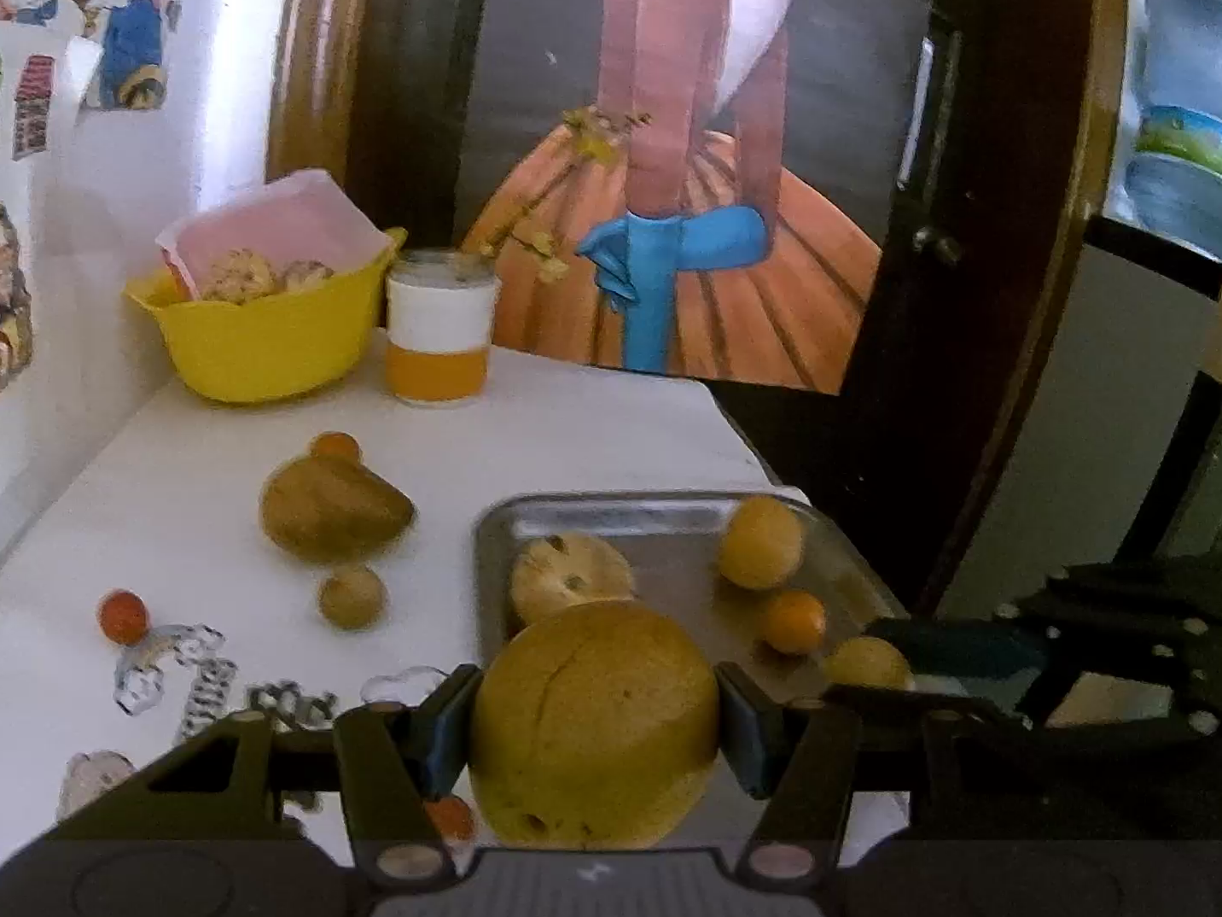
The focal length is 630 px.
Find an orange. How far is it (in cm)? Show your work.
Location: (792, 619)
Edges: (790, 654), (798, 590)
Span in the image = sqrt((798 - 790)**2 + (654 - 590)**2) = 64 px
True span ~ 2.9 cm
Depth = focal length * true span / span in the image = 630 * 2.9 / 64 = 28.5 cm
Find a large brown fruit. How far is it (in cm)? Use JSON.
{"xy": [322, 507], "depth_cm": 26.5}
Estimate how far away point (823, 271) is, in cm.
80.8
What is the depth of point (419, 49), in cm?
57.2
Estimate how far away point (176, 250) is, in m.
0.323
